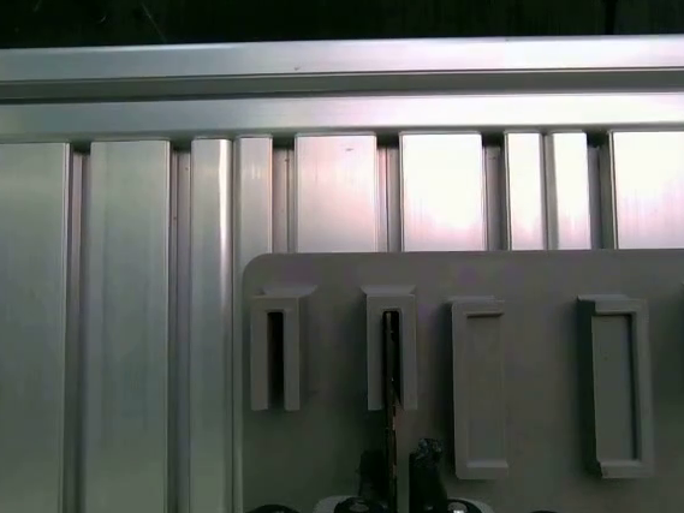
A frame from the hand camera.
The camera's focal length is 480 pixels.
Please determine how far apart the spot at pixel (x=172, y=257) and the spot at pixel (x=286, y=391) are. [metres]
About 0.070m
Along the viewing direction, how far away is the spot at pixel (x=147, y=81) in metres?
About 0.181m
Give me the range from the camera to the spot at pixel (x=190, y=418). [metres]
About 0.177m
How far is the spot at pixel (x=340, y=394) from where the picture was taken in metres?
About 0.170m
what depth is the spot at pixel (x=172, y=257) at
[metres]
About 0.180m
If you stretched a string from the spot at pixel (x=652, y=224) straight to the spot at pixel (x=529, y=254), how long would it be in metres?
About 0.051m
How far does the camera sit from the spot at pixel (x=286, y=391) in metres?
About 0.149m
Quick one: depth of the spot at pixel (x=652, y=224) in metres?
About 0.176m
